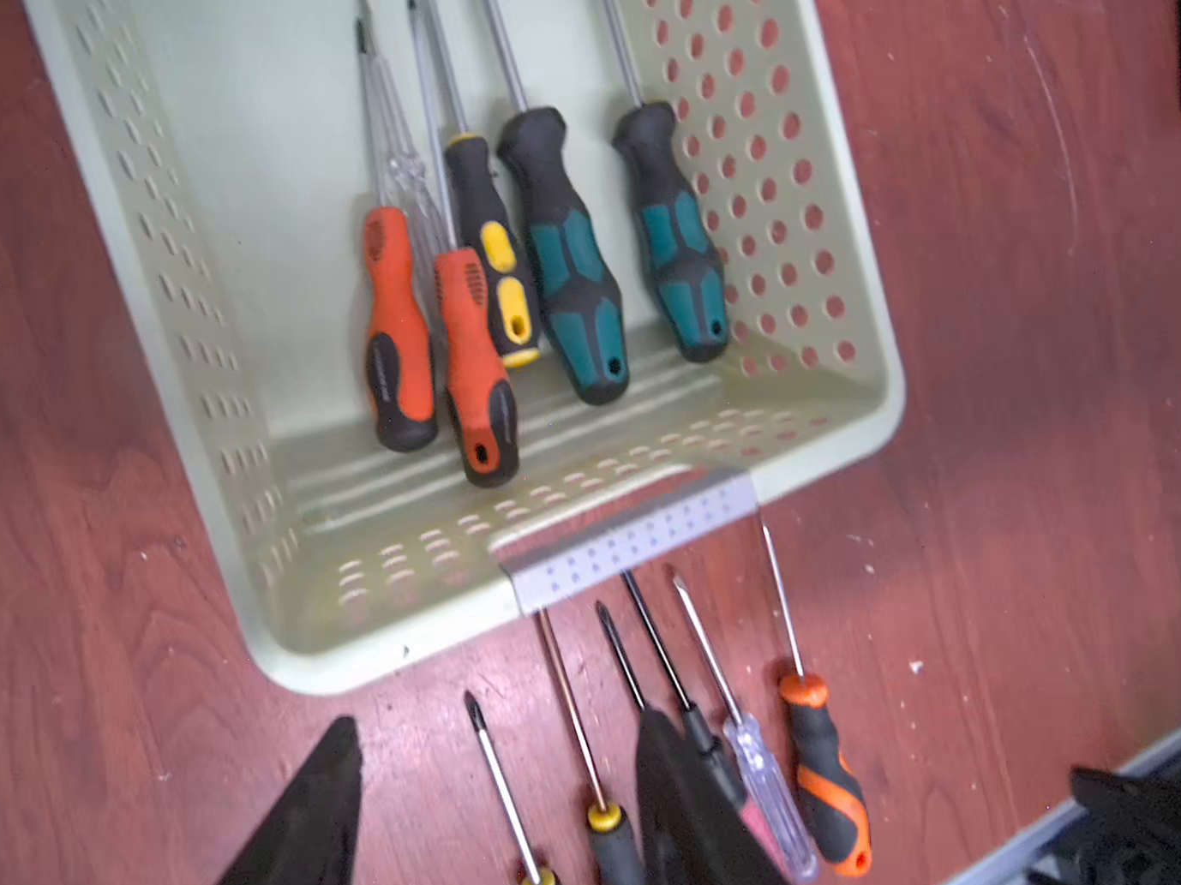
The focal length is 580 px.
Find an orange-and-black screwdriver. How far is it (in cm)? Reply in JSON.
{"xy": [399, 335], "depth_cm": 20.9}
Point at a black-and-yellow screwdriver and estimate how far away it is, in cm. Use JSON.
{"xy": [611, 834], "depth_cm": 23.2}
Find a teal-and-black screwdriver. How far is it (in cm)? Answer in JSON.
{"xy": [680, 253], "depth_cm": 23.2}
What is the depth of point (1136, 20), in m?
0.35
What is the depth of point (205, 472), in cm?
13.9
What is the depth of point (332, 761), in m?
0.08
